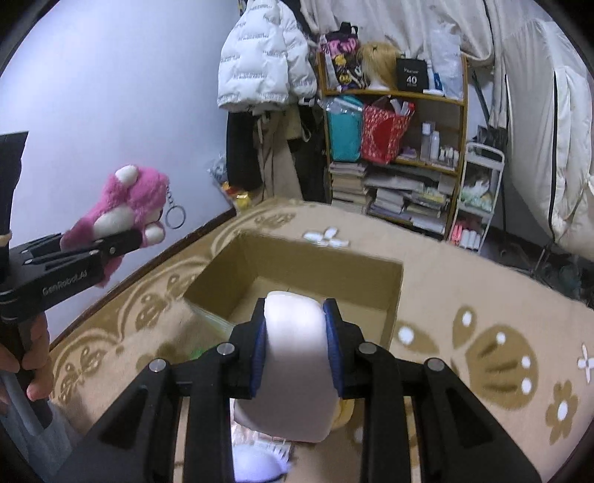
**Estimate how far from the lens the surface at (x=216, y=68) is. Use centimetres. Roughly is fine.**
Approximately 97 cm.

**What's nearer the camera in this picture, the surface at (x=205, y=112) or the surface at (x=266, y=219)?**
It looks like the surface at (x=266, y=219) is nearer.

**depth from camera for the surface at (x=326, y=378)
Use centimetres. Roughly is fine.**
It's 9 cm away.

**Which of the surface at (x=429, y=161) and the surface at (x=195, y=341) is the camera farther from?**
The surface at (x=429, y=161), I'd say.

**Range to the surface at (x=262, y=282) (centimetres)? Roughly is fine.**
Roughly 40 cm.

